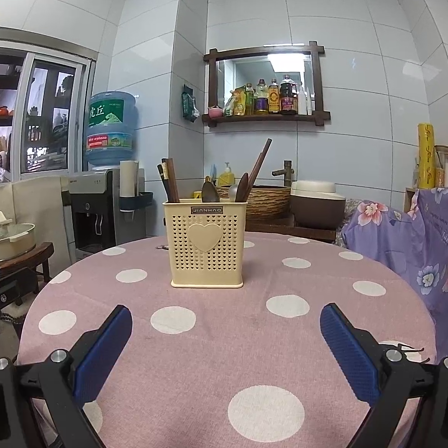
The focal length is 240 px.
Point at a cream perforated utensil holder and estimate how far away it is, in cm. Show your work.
Position in the image: (207, 244)
Edges: (168, 242), (243, 244)
Apparent size = sqrt((243 - 168)^2 + (244 - 242)^2) = 75 px
Actual size: about 13.0 cm
Distance = focal length * actual size / apparent size = 240 * 13.0 / 75 = 41.6 cm
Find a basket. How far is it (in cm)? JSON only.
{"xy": [260, 202], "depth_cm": 99.9}
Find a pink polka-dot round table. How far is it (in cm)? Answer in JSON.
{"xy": [226, 337], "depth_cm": 28.6}
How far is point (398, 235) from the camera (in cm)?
74.0
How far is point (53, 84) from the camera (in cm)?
86.5
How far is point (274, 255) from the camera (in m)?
0.60
